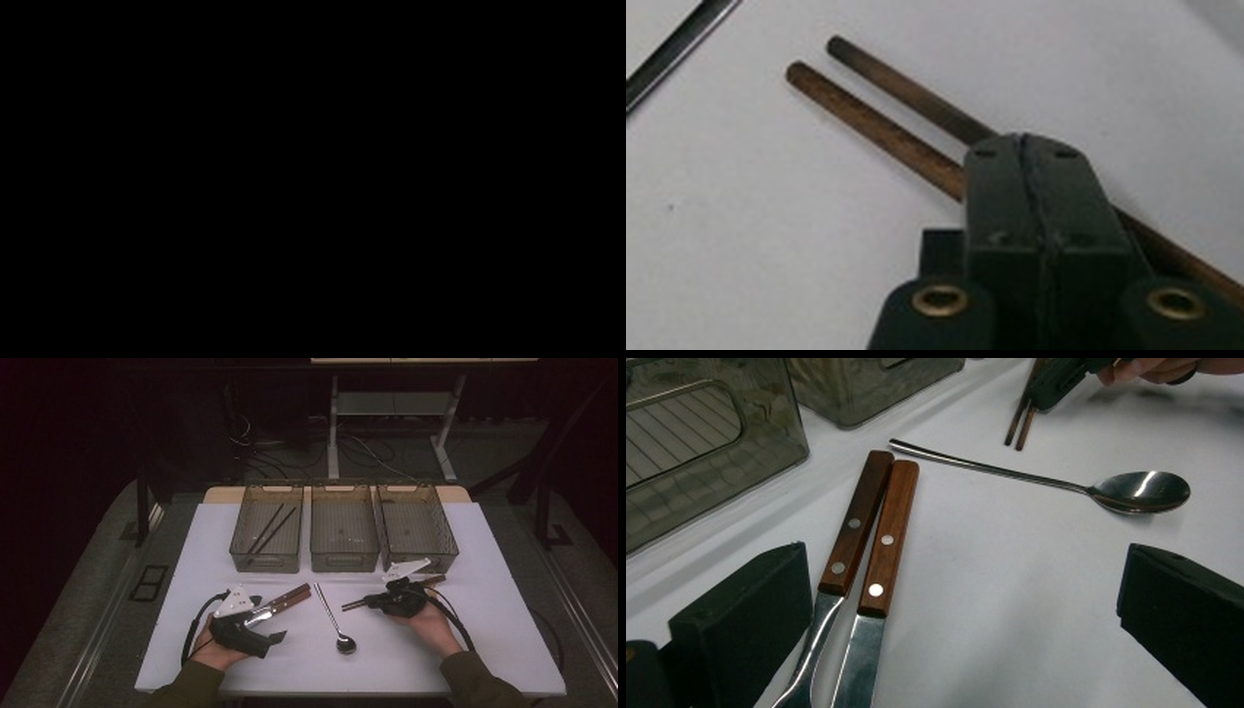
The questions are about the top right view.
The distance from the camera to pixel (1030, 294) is 0.072 m.
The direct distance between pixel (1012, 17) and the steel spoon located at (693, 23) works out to 0.068 m.
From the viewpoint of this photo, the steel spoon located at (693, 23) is 0.146 m away.
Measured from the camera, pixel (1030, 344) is 0.073 m away.
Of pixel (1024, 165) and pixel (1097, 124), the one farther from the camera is pixel (1097, 124).
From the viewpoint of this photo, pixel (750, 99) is 0.136 m away.
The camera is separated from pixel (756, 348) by 0.114 m.
